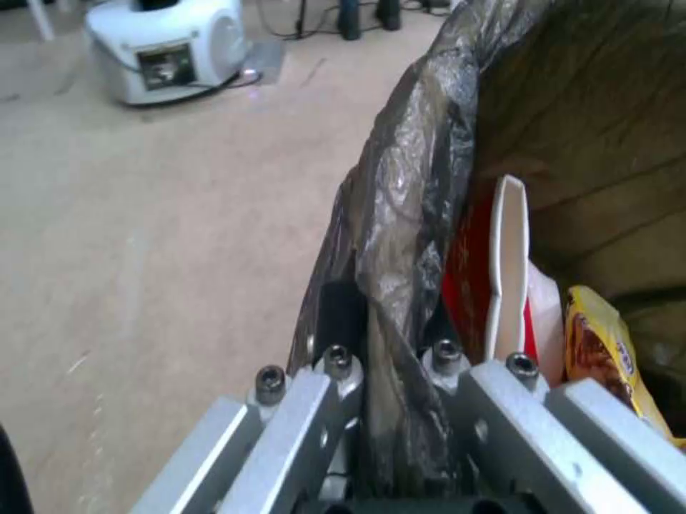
the spot at pixel (281, 198) depth from viewpoint:
0.886 metres
far object the spot at pixel (96, 442) vs the spot at pixel (33, 61):
the spot at pixel (33, 61)
the spot at pixel (317, 68) z distance from camera:
1.332 metres
range to the spot at pixel (116, 76):
1.107 metres
the spot at pixel (93, 109) z-depth:
1.172 metres
estimated depth of the spot at pixel (143, 405):
0.583 metres
distance the spot at pixel (116, 76) to the spot at pixel (143, 405):
0.906 metres
the spot at pixel (96, 442) / the spot at pixel (93, 109) distance:
0.981 metres
